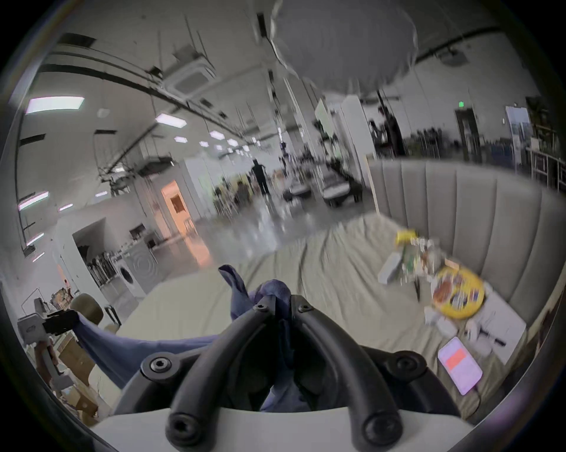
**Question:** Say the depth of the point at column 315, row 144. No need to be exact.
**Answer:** 538 centimetres

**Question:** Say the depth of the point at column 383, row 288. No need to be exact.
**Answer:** 50 centimetres

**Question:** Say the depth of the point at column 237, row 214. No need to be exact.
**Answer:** 584 centimetres

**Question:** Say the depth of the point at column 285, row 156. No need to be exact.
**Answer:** 379 centimetres

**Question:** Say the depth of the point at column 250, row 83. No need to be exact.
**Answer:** 521 centimetres

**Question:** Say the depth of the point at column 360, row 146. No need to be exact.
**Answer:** 261 centimetres

